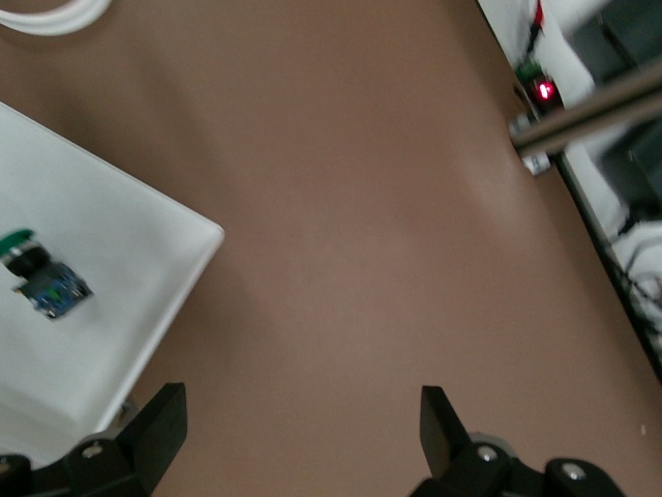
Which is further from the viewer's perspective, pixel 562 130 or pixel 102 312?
pixel 562 130

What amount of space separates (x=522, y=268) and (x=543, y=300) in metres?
0.054

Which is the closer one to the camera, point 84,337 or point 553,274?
point 84,337

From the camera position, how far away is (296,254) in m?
0.477

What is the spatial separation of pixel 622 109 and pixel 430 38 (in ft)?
0.793

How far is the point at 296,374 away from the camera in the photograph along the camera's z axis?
18.77 inches

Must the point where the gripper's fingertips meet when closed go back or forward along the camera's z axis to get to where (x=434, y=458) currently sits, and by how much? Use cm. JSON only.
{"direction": "back", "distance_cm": 3.7}

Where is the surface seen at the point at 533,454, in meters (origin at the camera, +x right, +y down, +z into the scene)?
(0.268, 0.274, 0.533)

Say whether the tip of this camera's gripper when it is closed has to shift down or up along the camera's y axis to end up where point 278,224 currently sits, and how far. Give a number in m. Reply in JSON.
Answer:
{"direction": "up", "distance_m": 0.090}

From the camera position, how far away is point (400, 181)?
50.1cm

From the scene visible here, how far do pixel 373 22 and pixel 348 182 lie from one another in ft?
0.666

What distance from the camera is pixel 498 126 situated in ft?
1.718

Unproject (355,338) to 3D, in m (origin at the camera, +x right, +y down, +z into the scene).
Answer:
(0.026, 0.107, 0.490)

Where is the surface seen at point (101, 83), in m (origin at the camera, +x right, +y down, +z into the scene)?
(-0.246, -0.177, 0.421)

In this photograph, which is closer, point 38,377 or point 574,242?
point 38,377

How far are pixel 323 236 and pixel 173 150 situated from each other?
195 millimetres

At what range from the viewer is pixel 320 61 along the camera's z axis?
48.1 cm

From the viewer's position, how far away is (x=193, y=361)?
455 mm

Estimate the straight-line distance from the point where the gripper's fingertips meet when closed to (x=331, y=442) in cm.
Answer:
36.5

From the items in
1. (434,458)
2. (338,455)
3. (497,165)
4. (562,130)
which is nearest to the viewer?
(434,458)

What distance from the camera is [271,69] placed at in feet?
1.542

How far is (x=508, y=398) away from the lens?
0.527m

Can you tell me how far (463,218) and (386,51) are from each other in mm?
232

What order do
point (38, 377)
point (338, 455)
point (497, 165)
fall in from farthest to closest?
point (497, 165), point (338, 455), point (38, 377)

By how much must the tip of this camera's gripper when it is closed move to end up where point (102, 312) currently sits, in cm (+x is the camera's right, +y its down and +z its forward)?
(-20.8, -0.1, 21.3)

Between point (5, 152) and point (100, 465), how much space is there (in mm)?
390

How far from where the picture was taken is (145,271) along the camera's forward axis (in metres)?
0.387
